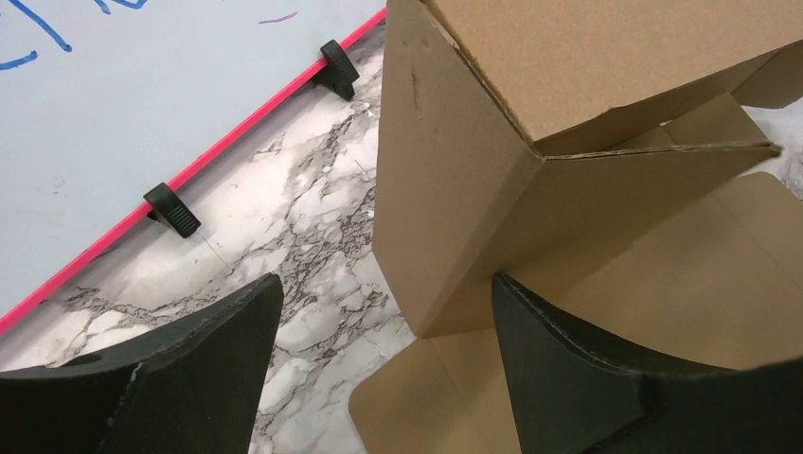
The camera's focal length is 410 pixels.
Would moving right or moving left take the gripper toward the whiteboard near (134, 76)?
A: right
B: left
B

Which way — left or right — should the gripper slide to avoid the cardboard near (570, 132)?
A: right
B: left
B

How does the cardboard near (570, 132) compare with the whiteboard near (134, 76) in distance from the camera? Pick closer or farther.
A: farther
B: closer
B

